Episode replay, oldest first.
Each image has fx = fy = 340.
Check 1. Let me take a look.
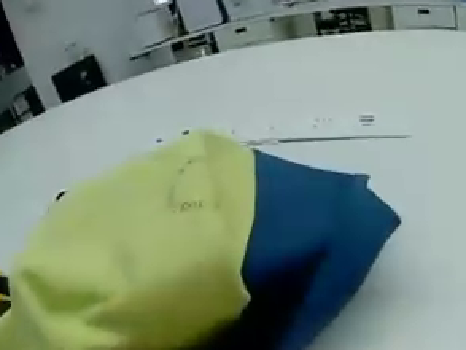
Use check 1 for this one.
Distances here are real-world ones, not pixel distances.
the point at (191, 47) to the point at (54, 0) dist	1.45 meters
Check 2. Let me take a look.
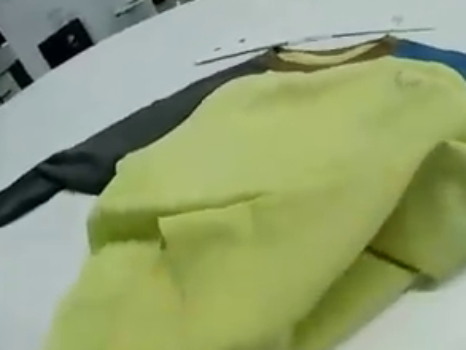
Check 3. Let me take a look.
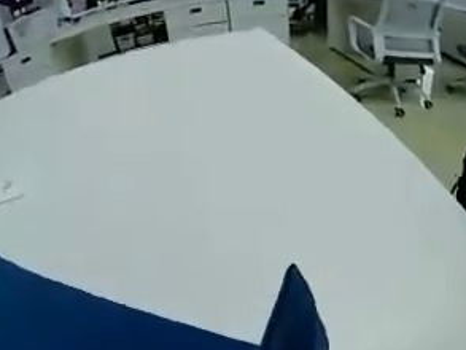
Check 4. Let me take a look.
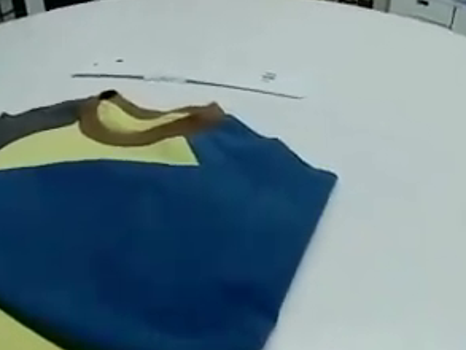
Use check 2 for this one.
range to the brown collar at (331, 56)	0.30 meters
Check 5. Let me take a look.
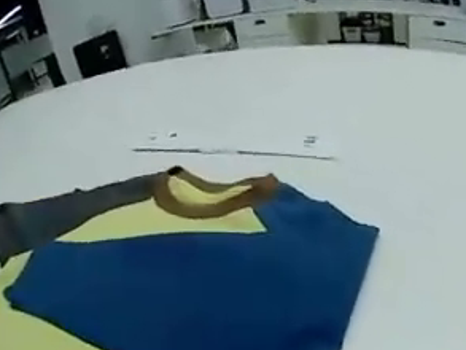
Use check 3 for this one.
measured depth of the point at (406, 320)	0.18 meters
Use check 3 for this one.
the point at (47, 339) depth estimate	0.20 meters
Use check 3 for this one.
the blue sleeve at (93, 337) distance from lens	0.20 meters
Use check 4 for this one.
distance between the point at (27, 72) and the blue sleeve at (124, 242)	0.44 meters
